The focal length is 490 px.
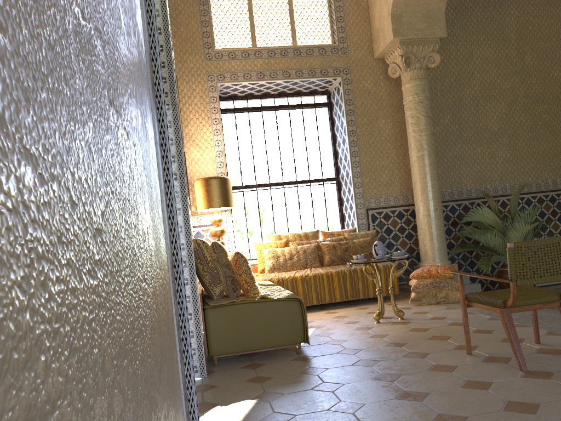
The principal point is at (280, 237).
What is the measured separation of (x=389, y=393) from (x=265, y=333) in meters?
2.03

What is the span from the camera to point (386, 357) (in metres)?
5.50

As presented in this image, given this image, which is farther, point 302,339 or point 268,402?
point 302,339

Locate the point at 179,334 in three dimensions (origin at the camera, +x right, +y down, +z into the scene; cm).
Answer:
(-39, 38, 189)

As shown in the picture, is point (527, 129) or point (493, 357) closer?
point (493, 357)

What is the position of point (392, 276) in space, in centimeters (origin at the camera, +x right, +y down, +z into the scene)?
(177, 61, 766)

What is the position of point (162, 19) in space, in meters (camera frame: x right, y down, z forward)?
(-1.31, -2.44, 5.43)

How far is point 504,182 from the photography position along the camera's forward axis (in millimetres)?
11632

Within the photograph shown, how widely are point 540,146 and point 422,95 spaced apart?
3.70m

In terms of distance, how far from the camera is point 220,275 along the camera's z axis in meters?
6.14

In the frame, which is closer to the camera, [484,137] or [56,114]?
[56,114]

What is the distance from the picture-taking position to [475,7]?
38.1 ft

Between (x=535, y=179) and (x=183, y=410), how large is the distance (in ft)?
39.8

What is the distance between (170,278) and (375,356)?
14.1 feet

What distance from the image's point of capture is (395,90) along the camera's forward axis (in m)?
11.2

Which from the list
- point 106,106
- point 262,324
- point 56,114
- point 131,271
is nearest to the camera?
point 56,114

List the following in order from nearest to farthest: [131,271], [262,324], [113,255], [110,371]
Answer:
[110,371] → [113,255] → [131,271] → [262,324]

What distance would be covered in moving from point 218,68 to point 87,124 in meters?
10.6

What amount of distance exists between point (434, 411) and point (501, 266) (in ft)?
24.4

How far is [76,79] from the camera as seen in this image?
568mm

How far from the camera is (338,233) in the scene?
1074cm

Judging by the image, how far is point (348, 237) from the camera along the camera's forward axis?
10537 mm

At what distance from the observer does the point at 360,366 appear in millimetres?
5269
